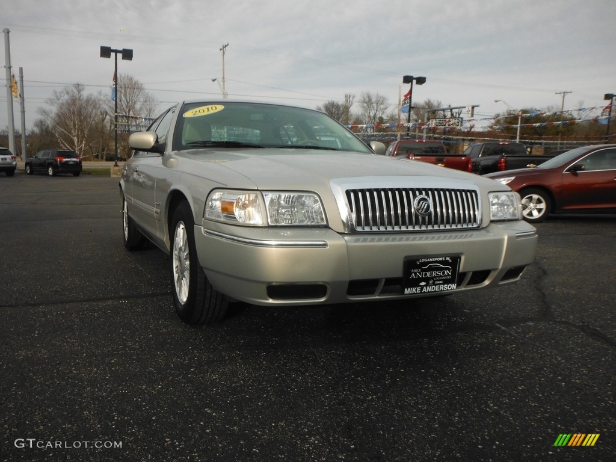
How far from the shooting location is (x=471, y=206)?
2.97 metres

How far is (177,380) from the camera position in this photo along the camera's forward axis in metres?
2.52

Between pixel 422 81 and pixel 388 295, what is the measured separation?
2815 cm

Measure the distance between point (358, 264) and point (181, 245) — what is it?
4.30ft

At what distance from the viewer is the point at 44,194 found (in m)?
15.0

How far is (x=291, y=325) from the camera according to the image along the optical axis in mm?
3320

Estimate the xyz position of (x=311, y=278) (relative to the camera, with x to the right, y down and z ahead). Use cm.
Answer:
(2, 23, 252)

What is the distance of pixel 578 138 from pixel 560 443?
46711mm

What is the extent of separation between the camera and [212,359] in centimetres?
277

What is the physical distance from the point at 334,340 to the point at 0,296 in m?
2.56

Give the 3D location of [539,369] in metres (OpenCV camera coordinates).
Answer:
(1.21, 0.72, 2.71)

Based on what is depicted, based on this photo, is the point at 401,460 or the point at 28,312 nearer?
the point at 401,460

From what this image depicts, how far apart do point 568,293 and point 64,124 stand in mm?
72282

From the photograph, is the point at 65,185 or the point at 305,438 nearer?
the point at 305,438

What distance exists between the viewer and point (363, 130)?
1512 inches

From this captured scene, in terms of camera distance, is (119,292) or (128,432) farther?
(119,292)

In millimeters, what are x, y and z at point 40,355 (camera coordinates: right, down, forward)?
(-1421, 663, 2762)

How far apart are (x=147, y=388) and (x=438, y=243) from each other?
1.60 m

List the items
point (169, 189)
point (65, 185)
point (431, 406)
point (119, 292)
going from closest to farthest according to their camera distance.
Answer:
point (431, 406) → point (169, 189) → point (119, 292) → point (65, 185)

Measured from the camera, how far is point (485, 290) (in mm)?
4289

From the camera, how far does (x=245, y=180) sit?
2.70m

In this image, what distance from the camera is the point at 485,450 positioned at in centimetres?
196

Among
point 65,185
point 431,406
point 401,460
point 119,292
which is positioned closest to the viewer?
point 401,460
